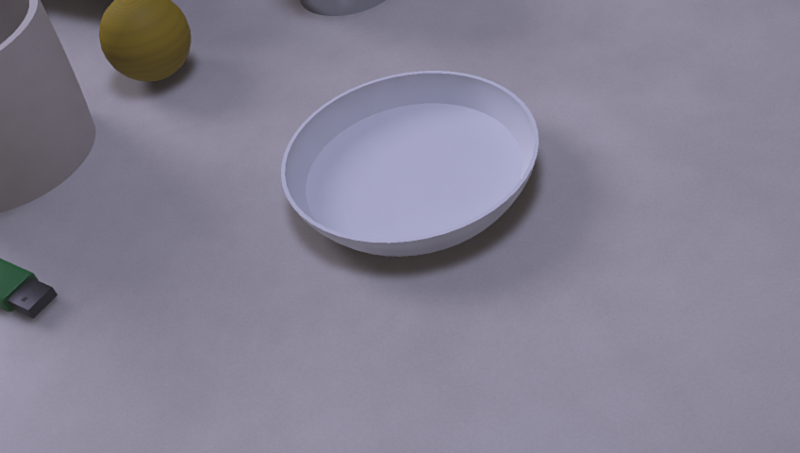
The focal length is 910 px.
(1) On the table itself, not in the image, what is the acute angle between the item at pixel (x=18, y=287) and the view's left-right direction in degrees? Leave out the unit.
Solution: 32
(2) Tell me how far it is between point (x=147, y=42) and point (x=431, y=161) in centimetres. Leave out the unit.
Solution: 14
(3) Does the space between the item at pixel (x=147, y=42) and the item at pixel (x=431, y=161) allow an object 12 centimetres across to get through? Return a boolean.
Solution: False
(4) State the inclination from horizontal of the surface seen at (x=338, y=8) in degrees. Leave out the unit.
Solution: 84
